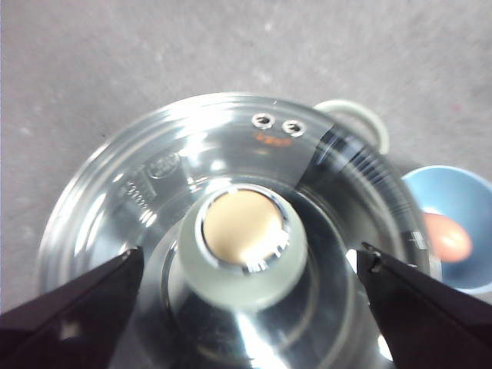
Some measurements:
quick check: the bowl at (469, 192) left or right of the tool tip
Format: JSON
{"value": "right"}
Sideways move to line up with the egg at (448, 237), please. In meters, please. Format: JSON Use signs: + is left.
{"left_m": -0.183}
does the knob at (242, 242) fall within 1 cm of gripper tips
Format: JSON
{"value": false}
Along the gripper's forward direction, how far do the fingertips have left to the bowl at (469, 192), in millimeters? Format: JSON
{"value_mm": 201}
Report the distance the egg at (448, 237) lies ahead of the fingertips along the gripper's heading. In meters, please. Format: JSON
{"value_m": 0.174}
